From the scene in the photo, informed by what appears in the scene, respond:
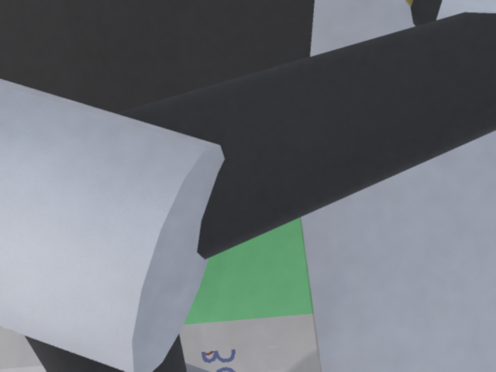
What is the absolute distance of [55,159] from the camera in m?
0.330

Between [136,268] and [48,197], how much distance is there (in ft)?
0.139

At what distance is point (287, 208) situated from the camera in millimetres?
413

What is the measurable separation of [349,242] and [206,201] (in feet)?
4.335

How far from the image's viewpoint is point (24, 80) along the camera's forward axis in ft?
2.676

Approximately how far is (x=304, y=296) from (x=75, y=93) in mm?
297

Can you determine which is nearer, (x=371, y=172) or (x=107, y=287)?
(x=107, y=287)

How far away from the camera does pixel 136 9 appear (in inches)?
29.44

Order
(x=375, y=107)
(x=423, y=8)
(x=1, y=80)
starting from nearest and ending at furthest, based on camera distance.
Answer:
1. (x=1, y=80)
2. (x=375, y=107)
3. (x=423, y=8)

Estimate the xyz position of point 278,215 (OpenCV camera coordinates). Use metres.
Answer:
(0.014, 0.014, 0.411)

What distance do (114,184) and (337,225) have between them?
138.5 centimetres

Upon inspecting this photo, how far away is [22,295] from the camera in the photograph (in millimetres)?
329

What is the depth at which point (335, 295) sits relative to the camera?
1616 mm

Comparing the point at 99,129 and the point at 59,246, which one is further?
the point at 99,129

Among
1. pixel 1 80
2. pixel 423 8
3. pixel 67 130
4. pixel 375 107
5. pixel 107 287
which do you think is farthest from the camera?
pixel 423 8

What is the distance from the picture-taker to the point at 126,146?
1.105ft

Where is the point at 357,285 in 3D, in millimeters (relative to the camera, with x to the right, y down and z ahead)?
(201, 182, 1626)

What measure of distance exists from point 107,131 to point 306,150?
0.344 ft

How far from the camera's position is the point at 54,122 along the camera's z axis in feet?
1.127

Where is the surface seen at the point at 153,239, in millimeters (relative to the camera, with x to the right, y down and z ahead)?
(-33, 19, 315)

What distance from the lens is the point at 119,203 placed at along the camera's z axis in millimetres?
320

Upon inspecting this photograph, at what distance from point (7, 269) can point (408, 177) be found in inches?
57.97

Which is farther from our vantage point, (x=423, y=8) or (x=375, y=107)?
(x=423, y=8)
